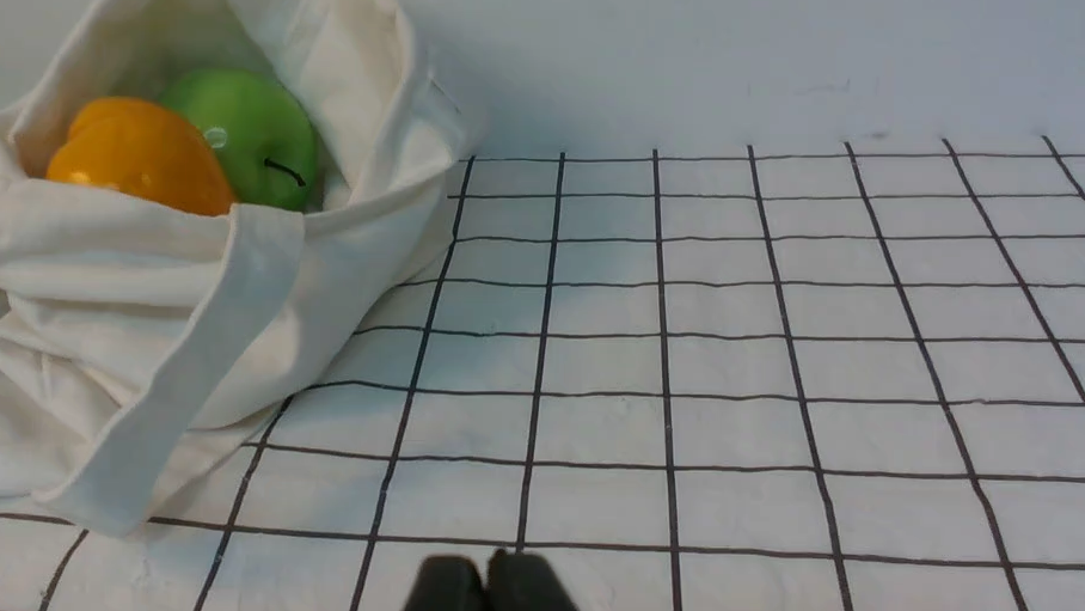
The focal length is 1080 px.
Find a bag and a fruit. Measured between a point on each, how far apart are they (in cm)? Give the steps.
Bag: pixel (139, 312), depth: about 37.7 cm
Fruit: pixel (139, 157), depth: about 39.5 cm
Gap across the image: about 5.7 cm
Depth gap = 39.5 - 37.7 = 1.8 cm
Total distance = sqrt(gap across the image^2 + depth gap^2) = sqrt(5.7^2 + 1.8^2) = 6.0 cm
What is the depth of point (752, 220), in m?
0.488
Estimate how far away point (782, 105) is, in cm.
53.6
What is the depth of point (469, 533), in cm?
34.1
